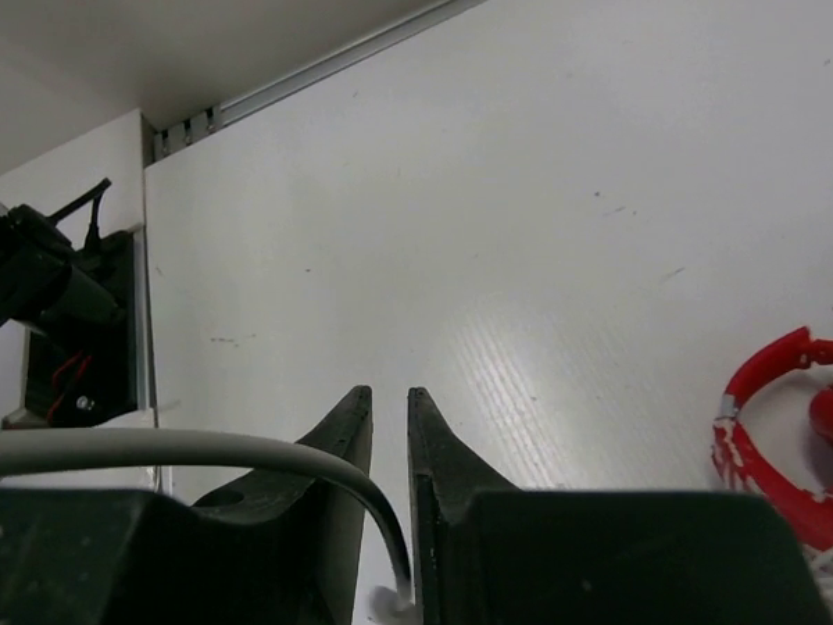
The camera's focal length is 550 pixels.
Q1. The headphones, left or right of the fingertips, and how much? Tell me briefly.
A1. 16.5 centimeters right to line up with the headphones.

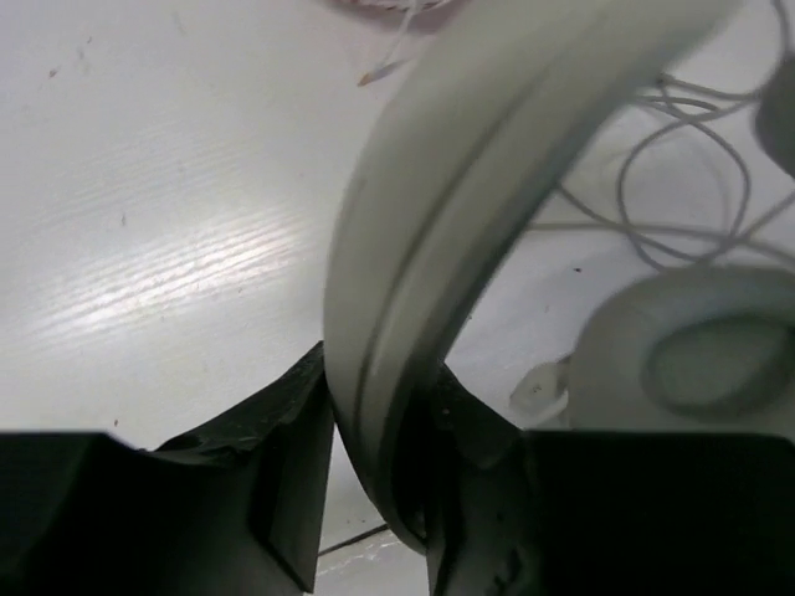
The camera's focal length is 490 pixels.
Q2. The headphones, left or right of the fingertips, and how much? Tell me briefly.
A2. 1.0 centimeters right to line up with the headphones.

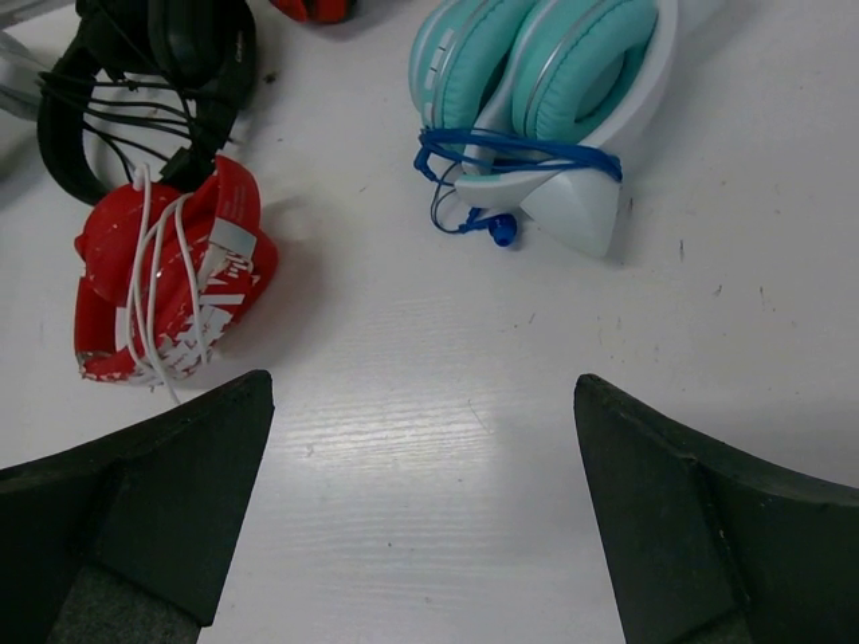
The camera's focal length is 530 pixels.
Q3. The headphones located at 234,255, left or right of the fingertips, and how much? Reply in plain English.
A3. 10.5 centimeters left to line up with the headphones located at 234,255.

